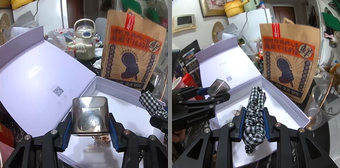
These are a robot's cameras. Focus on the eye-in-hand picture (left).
camera range to the cream kettle at x=85, y=45: 354 millimetres
depth to the box lid at x=30, y=79: 184 millimetres
the surface at x=42, y=53 z-depth: 233 millimetres
